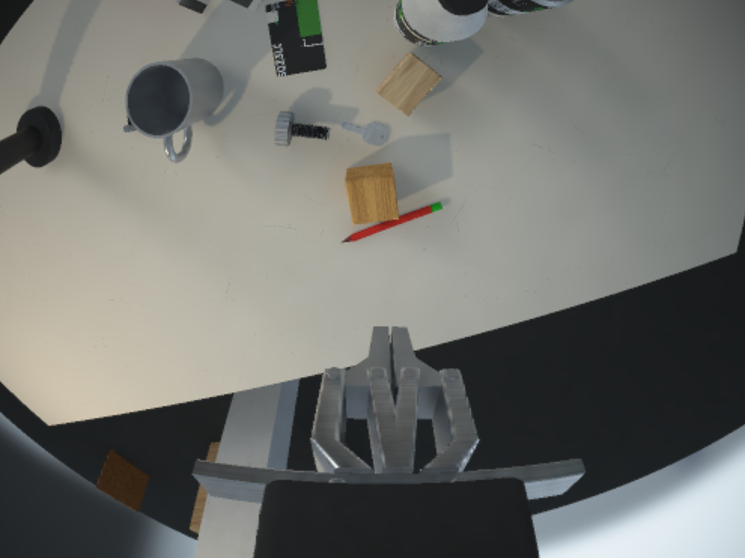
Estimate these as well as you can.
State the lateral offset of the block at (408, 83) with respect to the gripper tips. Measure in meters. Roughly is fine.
0.03 right
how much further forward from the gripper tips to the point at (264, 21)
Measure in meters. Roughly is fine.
0.29
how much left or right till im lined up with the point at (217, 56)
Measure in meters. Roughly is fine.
0.17 left
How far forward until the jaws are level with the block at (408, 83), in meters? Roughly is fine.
0.26
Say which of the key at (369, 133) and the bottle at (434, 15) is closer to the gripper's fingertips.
bottle
